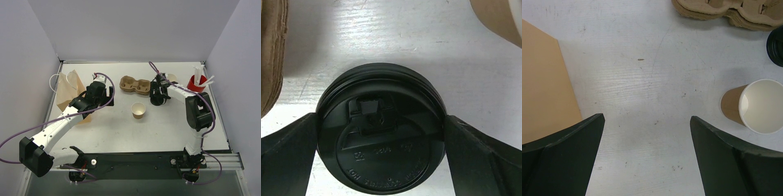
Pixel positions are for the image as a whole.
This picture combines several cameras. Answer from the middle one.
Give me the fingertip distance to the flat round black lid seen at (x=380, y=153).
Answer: 1.9 centimeters
